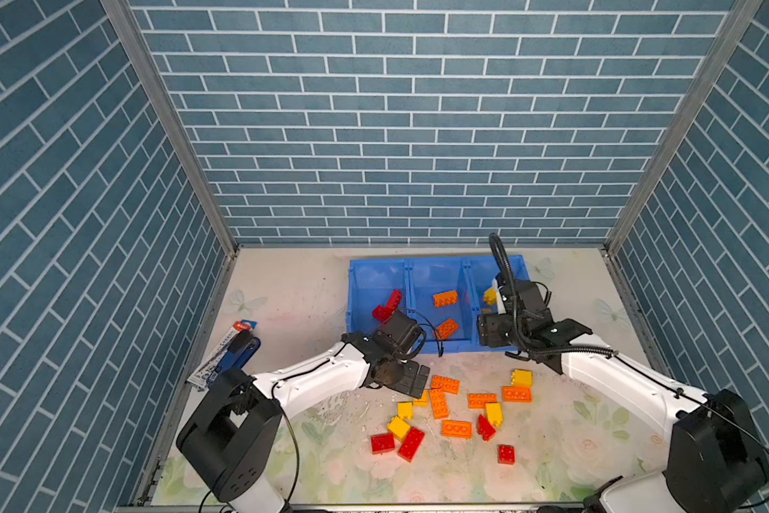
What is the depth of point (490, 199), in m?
1.146
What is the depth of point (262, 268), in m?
1.204
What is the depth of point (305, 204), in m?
1.164
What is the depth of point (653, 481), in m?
0.531
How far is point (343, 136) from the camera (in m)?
0.997
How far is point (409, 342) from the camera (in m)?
0.725
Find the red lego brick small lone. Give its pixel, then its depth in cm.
(505, 454), 83.6 cm
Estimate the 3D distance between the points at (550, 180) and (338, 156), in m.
0.577
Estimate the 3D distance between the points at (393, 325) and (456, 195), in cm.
55.9
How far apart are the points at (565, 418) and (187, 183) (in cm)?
110.3
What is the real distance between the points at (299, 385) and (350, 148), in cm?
69.3
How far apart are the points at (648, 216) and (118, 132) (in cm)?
129.0
